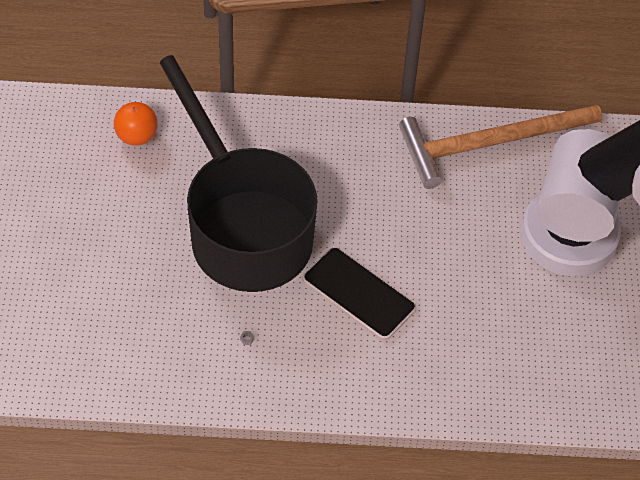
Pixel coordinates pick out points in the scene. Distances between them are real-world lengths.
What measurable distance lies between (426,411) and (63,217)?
0.564 meters

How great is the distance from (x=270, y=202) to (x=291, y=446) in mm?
919

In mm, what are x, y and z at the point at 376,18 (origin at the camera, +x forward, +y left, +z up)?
(3572, -129, 506)

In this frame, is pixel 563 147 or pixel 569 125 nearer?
pixel 563 147

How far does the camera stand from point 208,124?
6.882ft

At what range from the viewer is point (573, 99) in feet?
11.340

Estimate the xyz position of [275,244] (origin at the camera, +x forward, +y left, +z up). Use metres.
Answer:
(2.112, 0.060, -0.006)

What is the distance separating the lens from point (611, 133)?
7.359 feet

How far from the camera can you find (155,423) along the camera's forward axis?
6.431 ft

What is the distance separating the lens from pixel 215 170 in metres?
2.093

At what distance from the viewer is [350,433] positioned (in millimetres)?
1960

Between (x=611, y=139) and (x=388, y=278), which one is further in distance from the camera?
(x=388, y=278)

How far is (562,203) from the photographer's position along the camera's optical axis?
199.3 cm

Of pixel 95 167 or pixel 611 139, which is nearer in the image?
pixel 611 139

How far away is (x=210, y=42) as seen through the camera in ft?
11.535

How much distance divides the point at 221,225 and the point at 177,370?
22.9 cm

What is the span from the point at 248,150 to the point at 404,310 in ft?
0.976

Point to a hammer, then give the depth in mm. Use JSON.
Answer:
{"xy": [485, 138], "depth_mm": 2201}
